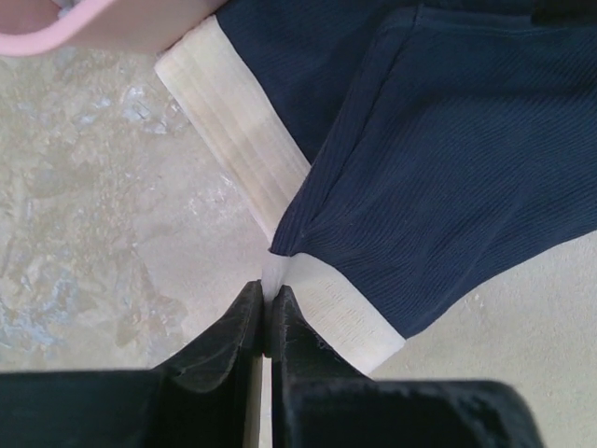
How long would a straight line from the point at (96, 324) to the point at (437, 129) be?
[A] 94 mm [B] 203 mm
B
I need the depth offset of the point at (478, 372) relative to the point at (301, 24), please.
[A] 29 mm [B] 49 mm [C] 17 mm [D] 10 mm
B
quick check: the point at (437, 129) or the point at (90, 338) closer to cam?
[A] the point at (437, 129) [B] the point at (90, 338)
A
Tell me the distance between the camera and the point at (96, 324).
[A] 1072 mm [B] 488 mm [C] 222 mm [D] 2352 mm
C
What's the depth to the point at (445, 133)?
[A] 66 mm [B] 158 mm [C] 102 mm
B
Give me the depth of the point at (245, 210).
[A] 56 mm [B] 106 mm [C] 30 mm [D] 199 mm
D
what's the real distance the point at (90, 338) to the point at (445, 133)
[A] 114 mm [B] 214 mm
B
